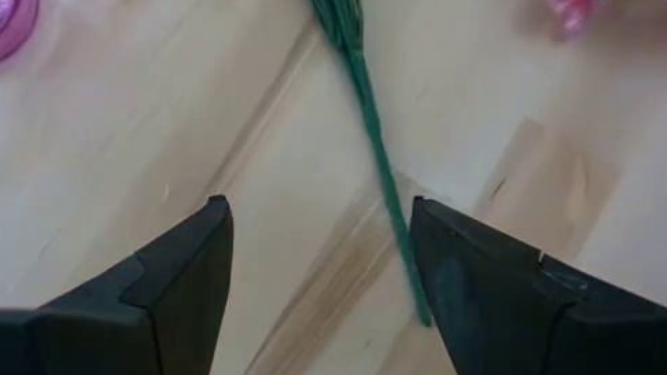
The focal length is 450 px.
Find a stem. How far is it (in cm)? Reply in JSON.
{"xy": [354, 57], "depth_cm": 19.3}
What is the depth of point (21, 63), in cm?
22.1
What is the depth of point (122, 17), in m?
0.220
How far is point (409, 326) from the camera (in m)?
0.178
